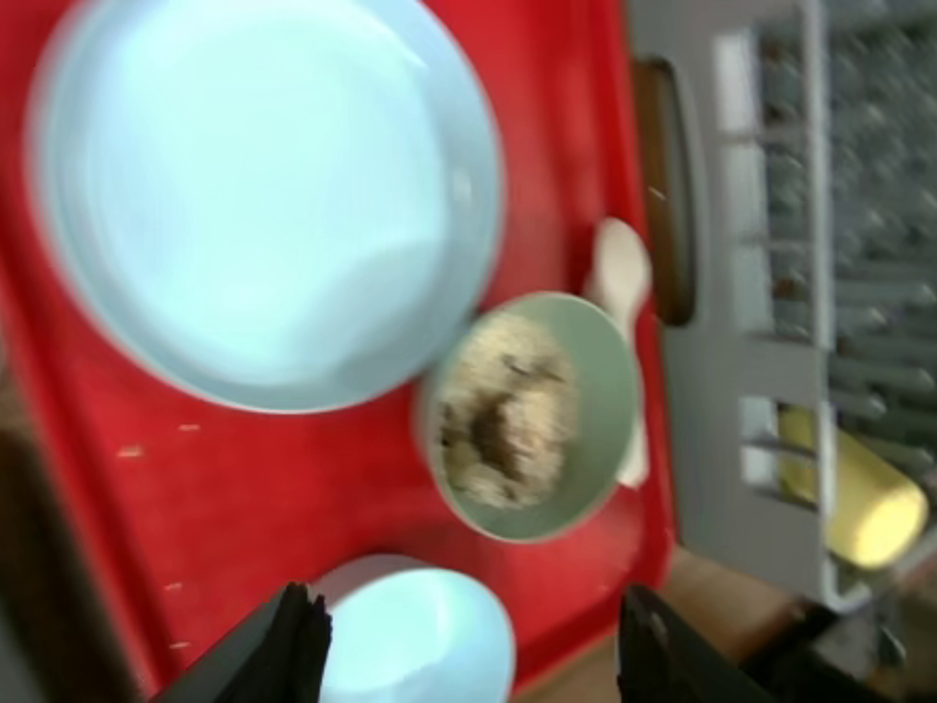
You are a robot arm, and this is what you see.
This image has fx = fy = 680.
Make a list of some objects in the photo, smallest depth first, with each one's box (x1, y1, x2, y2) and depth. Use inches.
light blue plate: [27, 0, 504, 412], 11.2 in
green bowl: [416, 293, 640, 542], 14.0 in
white spoon: [584, 218, 650, 487], 14.5 in
yellow cup: [778, 408, 929, 569], 14.7 in

